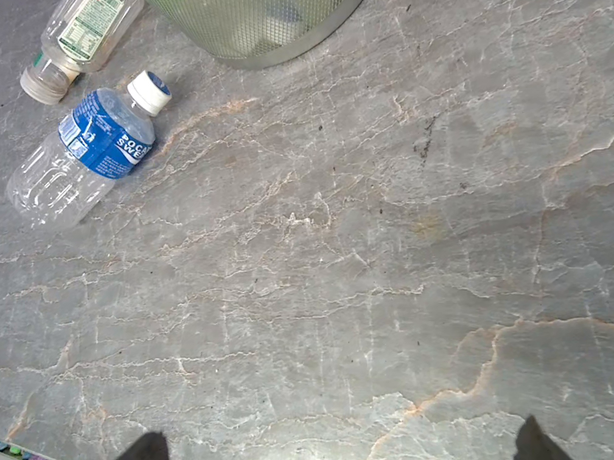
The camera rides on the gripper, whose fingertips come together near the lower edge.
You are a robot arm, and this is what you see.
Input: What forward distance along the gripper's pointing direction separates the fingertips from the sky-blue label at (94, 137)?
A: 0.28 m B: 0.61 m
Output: A: 0.28 m
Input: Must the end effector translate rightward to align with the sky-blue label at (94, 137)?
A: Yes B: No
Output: B: No
